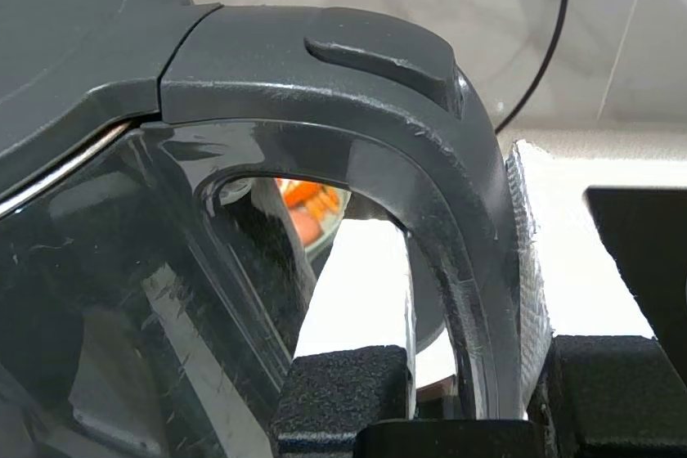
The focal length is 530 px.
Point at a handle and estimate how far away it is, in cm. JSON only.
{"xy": [322, 96], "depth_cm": 8.1}
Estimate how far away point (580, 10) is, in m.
0.537
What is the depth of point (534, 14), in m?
0.538
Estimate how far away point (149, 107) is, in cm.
8.9
